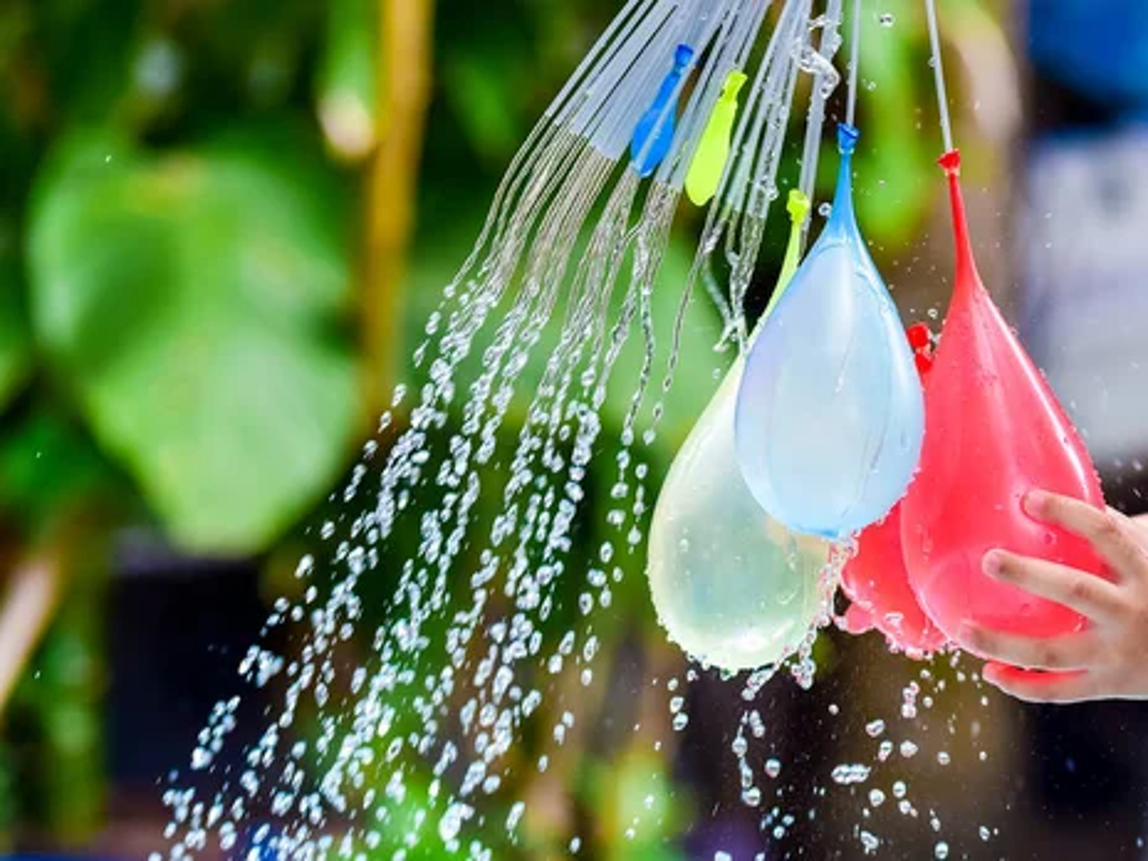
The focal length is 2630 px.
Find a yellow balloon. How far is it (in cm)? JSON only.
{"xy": [713, 144], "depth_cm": 114.1}
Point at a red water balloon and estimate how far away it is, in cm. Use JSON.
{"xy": [990, 468], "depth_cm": 108.5}
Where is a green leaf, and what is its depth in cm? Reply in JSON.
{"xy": [201, 325], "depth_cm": 196.0}
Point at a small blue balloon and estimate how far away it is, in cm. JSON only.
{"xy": [830, 389], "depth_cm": 108.2}
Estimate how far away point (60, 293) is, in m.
1.970
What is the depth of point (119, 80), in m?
2.067
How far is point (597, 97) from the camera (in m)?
1.184
